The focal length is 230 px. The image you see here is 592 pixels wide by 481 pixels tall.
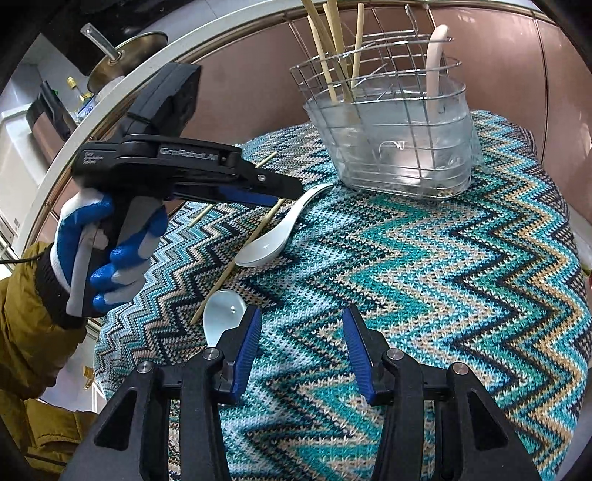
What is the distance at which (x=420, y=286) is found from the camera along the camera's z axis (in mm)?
133

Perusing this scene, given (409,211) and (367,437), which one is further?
(409,211)

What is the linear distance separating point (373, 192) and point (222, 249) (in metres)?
0.176

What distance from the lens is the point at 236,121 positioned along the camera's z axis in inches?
18.96

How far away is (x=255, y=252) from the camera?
20.2 cm

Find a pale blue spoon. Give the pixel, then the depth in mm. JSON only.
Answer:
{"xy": [222, 315], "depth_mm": 166}

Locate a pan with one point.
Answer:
(122, 63)

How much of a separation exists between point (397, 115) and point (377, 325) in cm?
14.2

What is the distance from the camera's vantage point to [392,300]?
13.6cm

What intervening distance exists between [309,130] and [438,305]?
372 millimetres

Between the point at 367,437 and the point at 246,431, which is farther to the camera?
the point at 246,431

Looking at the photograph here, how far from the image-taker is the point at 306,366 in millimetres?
132

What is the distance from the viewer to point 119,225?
0.366 ft

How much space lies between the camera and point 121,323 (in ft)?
0.862

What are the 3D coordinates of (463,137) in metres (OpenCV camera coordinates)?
(0.120, -0.084, 0.121)

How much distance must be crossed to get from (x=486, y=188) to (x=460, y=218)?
5.2 centimetres

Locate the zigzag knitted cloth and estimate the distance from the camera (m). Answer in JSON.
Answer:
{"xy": [463, 281], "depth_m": 0.121}

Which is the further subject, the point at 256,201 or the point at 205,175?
the point at 256,201

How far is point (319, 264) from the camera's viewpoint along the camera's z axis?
182 millimetres

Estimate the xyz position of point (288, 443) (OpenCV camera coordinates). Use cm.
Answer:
(-0.8, 11.5, 10.0)
